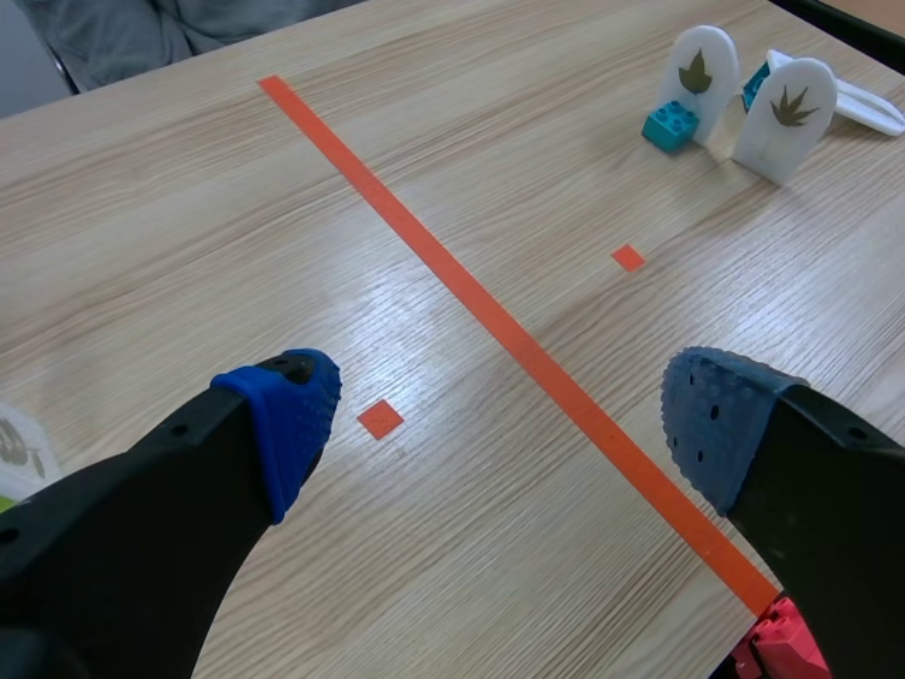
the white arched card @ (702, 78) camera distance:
45 cm
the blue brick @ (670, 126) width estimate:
4 cm
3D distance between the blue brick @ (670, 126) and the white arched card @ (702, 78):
4 cm
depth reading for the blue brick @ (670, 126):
45 cm
